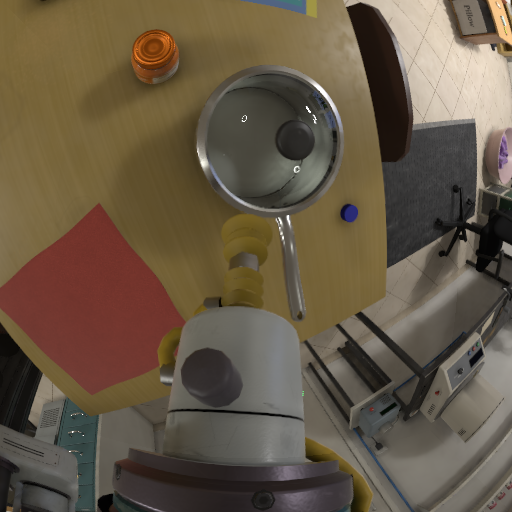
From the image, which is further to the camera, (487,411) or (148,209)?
(487,411)

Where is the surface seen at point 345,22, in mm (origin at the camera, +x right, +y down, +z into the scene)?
(156, -408, 299)

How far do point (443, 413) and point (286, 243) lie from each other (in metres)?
1.37

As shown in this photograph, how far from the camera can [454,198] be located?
165.5 cm

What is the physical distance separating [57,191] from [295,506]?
0.41m

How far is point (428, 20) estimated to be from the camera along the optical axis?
979mm

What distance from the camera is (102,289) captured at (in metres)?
0.36

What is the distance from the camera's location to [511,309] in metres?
1.30

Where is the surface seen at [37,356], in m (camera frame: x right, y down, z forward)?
(-0.438, 0.202, 0.357)

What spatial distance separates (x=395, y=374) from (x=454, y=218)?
4.564 feet

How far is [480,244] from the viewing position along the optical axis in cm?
134.4

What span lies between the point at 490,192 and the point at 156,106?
2.70 m

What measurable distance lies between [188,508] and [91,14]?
0.47 m

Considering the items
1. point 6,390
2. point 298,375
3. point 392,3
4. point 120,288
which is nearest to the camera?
point 298,375

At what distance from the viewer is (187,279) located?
402mm

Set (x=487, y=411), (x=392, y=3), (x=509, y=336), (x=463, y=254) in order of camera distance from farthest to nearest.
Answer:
1. (x=463, y=254)
2. (x=509, y=336)
3. (x=392, y=3)
4. (x=487, y=411)

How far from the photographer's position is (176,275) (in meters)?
0.39

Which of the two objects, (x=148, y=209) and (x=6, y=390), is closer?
(x=148, y=209)

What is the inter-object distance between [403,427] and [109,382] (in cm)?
159.3

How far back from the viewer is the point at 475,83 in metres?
1.30

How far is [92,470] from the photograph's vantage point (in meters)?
0.78

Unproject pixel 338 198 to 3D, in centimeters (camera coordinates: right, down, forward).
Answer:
(14.5, -10.1, 43.1)

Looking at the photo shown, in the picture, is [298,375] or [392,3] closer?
[298,375]
